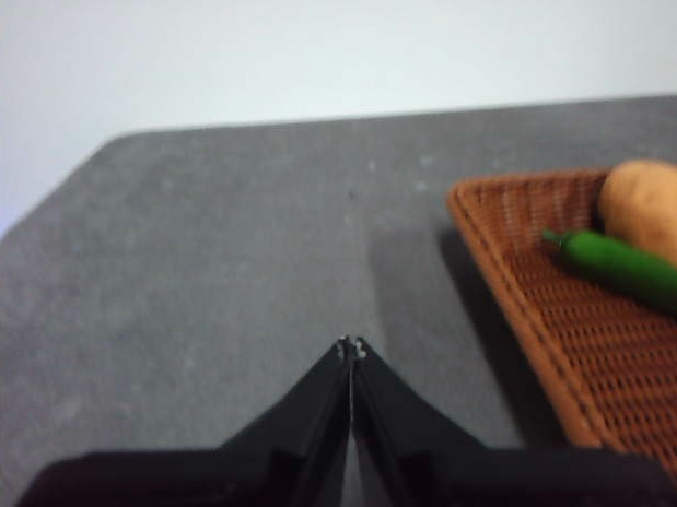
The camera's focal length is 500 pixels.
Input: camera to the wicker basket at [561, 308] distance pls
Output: 0.320m
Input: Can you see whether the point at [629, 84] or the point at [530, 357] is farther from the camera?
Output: The point at [629, 84]
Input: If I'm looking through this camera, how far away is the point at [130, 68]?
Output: 0.695m
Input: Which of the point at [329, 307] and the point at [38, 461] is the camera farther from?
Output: The point at [329, 307]
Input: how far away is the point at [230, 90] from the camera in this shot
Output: 0.716m
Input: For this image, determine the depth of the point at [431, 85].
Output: 0.725m
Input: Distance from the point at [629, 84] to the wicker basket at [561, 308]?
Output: 0.585m
